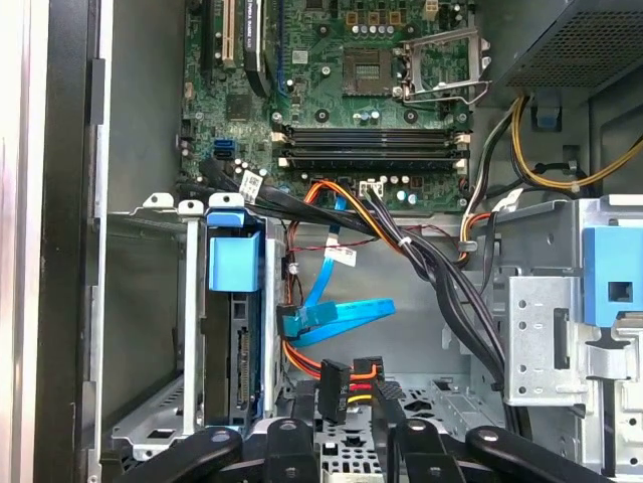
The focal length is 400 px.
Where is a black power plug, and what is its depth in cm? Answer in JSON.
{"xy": [336, 387], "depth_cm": 16.6}
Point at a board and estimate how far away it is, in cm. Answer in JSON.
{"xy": [372, 91], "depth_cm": 33.6}
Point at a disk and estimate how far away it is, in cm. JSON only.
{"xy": [232, 338], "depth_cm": 19.8}
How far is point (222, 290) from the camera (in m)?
0.194
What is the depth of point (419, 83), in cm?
32.8
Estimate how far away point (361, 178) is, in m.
0.326
